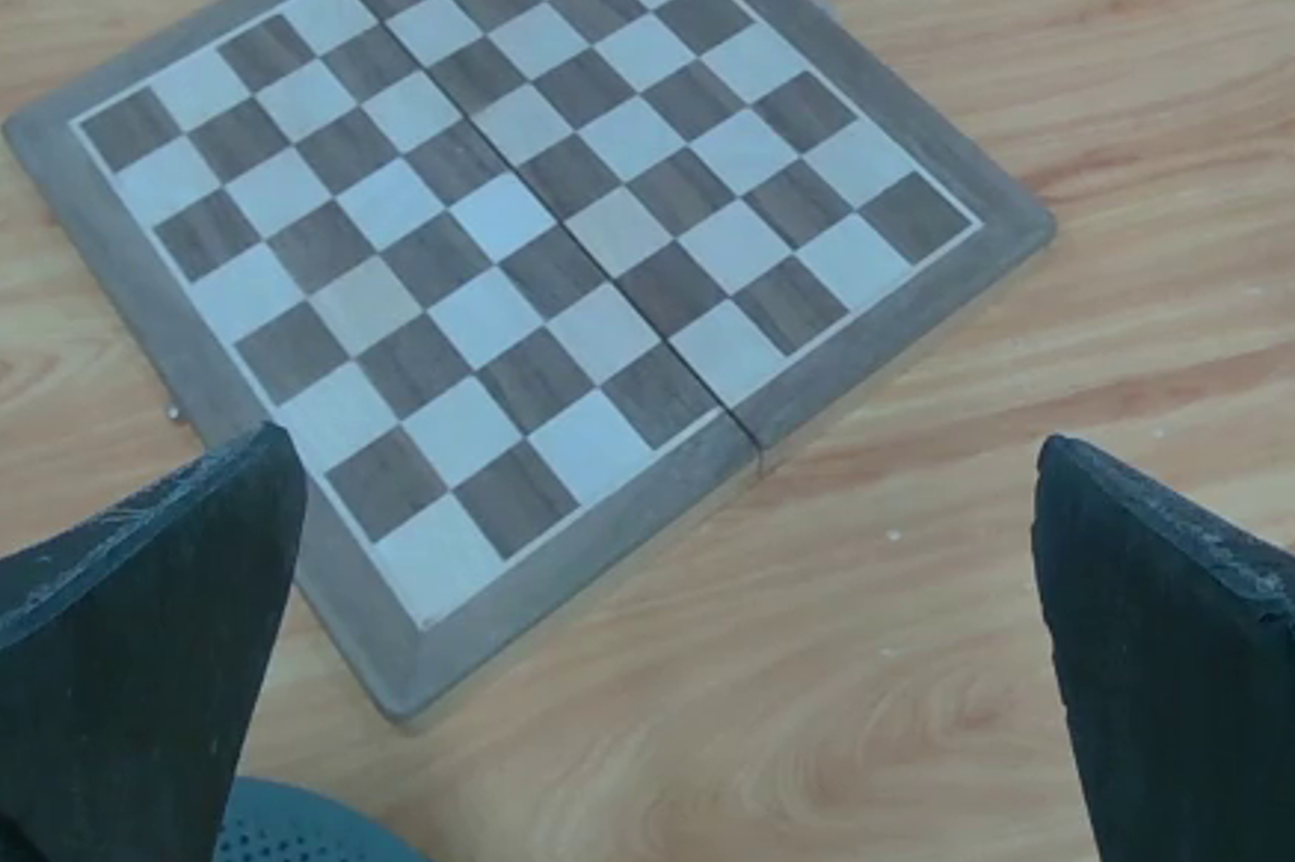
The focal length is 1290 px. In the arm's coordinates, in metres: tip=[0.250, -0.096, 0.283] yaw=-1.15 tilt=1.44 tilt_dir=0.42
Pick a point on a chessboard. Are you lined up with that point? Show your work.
Chessboard: pixel (526, 214)
Where the gripper would land if it went straight down: (685, 848)
Error right in the picture: about -0.058 m
Error up in the picture: about 0.211 m
Picture right, in the arm's axes = (cos(yaw), sin(yaw)) = (cos(-1.15), sin(-1.15)) = (0.408, -0.913)
Picture up, in the arm's axes = (-sin(yaw), cos(yaw)) = (0.913, 0.408)
Move = error right * picture right + error up * picture up = -0.058 * (0.408, -0.913) + 0.211 * (0.913, 0.408) = (0.169, 0.139) m
New position = tip + move = (0.250, -0.096) + (0.169, 0.139) = (0.419, 0.043) m
Length of the move = sqrt(0.169^2 + 0.139^2) = 0.219 m
Lined up (within 0.02 m)? 0.219 >= 0.02, so no
